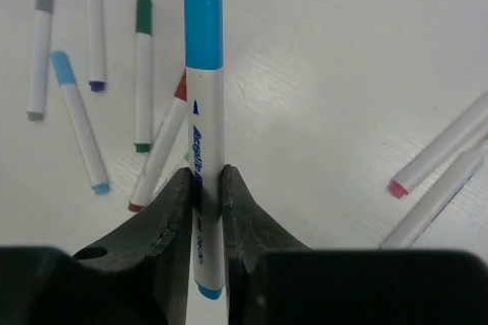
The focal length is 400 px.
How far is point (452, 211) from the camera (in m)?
0.262
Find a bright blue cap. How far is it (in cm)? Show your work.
Location: (204, 17)
Edges: (184, 20), (222, 19)
Size in pixels = √((222 − 184)² + (20 − 19)²) = 38 px
Actual size ≈ 1.2 cm
Depth = focal length × actual size / size in pixels = 400 × 1.2 / 38 = 12.6 cm
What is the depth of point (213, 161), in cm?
13.6
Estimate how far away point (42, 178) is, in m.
0.324
